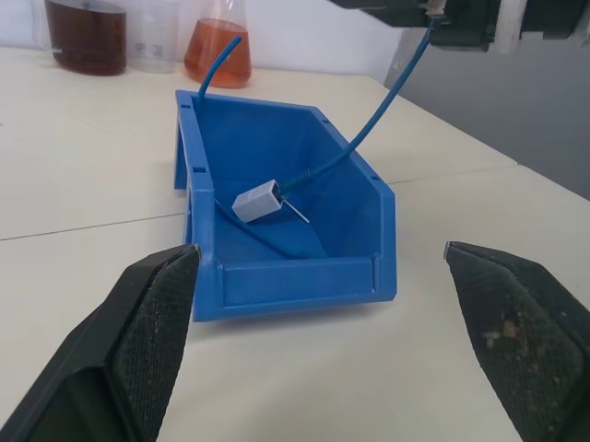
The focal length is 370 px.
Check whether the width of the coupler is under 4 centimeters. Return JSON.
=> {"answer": true}
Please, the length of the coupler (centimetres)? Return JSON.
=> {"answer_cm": 3.9}
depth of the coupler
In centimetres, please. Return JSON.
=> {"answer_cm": 28.5}
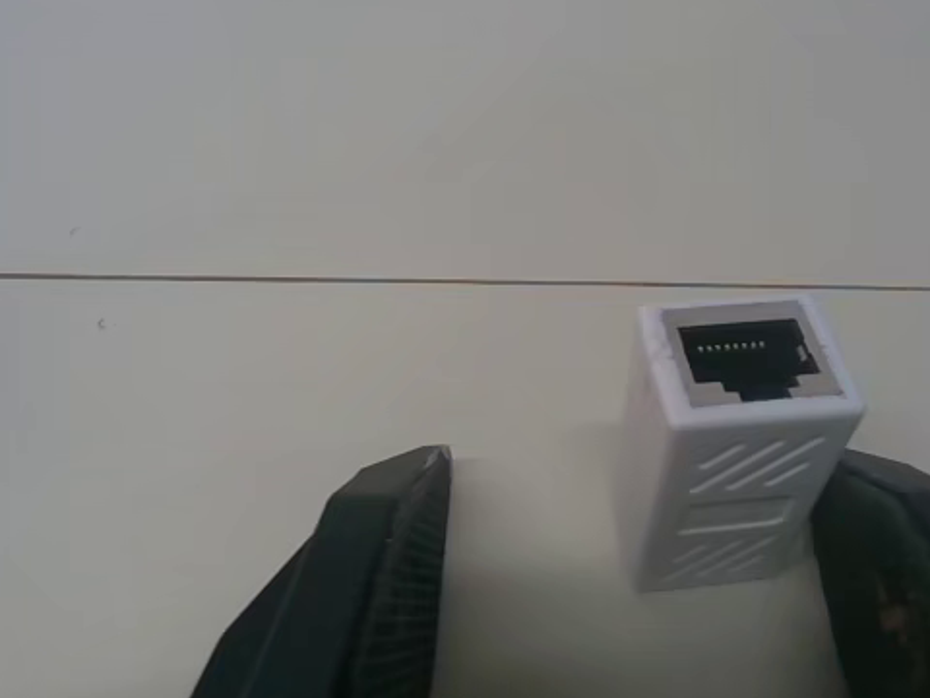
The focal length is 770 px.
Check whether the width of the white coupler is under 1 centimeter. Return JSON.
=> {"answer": false}
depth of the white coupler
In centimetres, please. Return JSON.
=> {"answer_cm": 7.7}
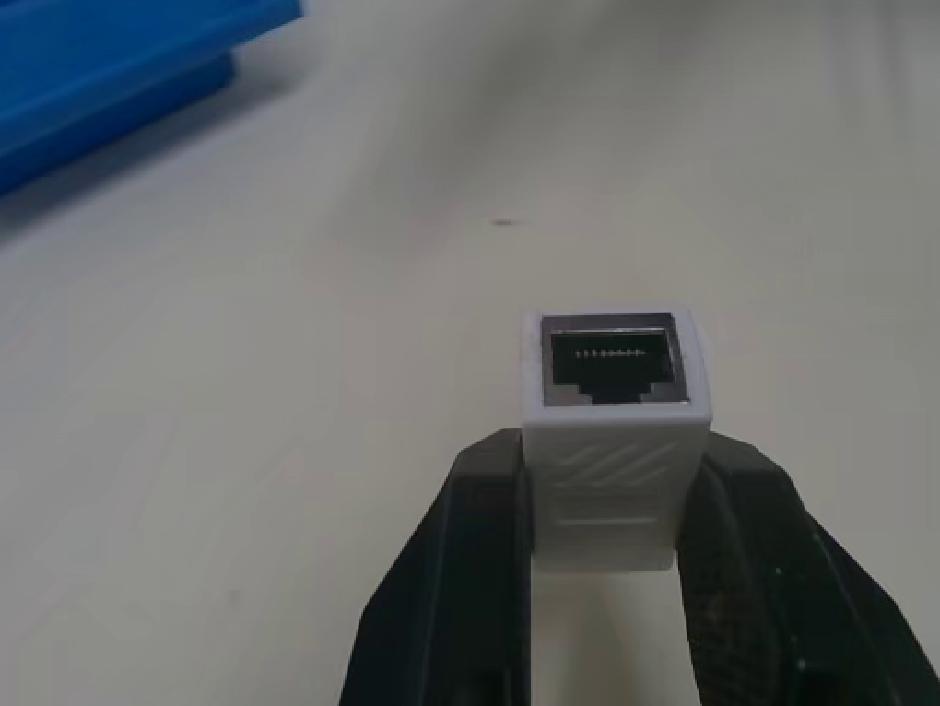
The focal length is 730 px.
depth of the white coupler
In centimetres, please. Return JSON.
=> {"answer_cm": 7.8}
